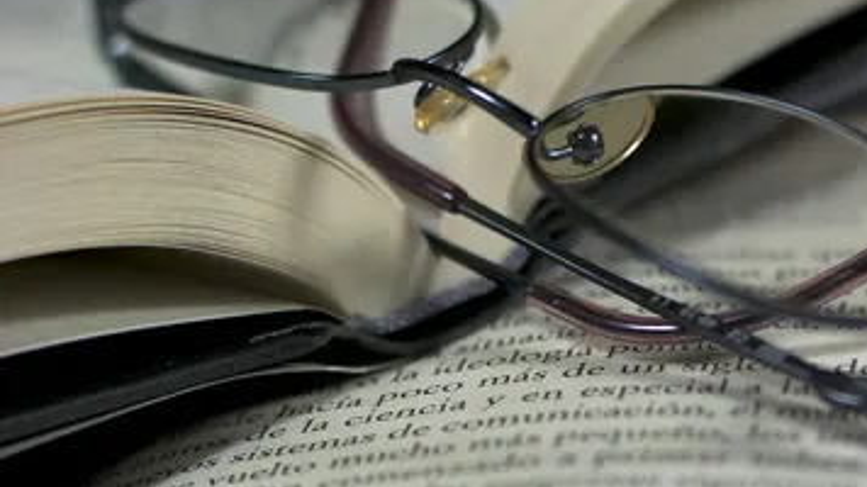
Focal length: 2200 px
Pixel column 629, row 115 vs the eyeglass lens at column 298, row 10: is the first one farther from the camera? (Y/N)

N

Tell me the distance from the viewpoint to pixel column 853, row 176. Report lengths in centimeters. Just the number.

24.0

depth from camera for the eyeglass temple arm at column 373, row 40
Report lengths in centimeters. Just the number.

26.4

